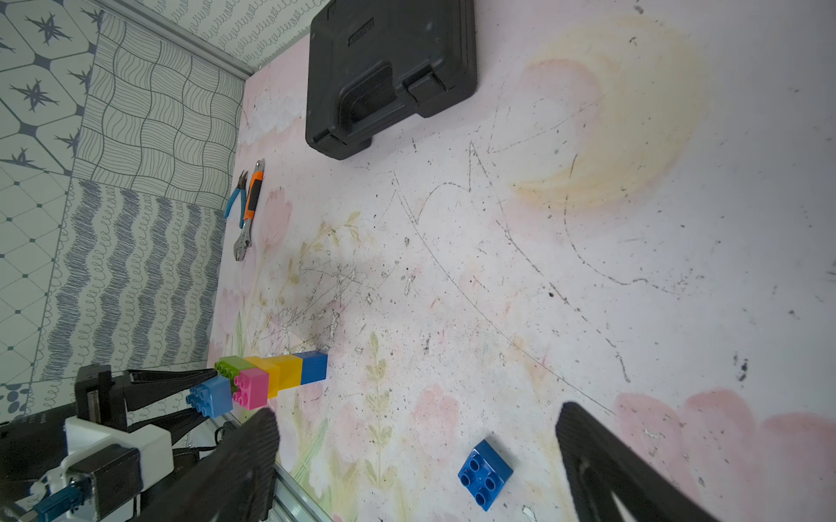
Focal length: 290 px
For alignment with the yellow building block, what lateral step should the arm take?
Measured sideways from the fingers, the position of the yellow building block is 161 millimetres left.

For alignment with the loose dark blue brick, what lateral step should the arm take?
Measured sideways from the fingers, the position of the loose dark blue brick is 57 millimetres right.

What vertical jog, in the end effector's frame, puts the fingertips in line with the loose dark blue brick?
Looking through the wrist camera, the vertical separation between the gripper's forward line and the loose dark blue brick is 171 millimetres down.

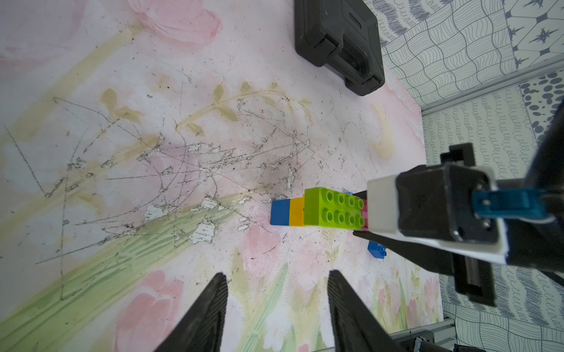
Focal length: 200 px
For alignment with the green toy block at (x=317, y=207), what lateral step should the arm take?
Measured sideways from the fingers, the position of the green toy block at (x=317, y=207) is 35 millimetres right.

